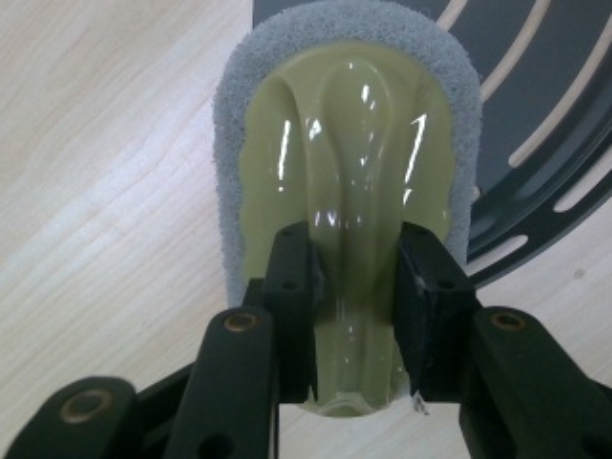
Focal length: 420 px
depth of pixel (590, 109)
In centimetres, please.
Answer:
22.4cm from the camera.
depth of pixel (482, 431)
In centimetres, please.
Answer:
7.0cm from the camera.
depth of pixel (109, 131)
In centimetres, please.
Answer:
22.0cm from the camera.
depth of pixel (264, 182)
In centimetres, please.
Answer:
10.7cm from the camera.
depth of pixel (308, 58)
In centimetres, please.
Answer:
9.6cm from the camera.
depth of pixel (46, 90)
In centimetres, please.
Answer:
21.4cm from the camera.
I want to know how far pixel (96, 350) is from the camera. In centimetres, please.
Answer:
Estimated at 24.9cm.
Give the 3D distance separating pixel (590, 109) and pixel (109, 131). In centimetres, please.
Answer:
About 26.0cm, straight-line.
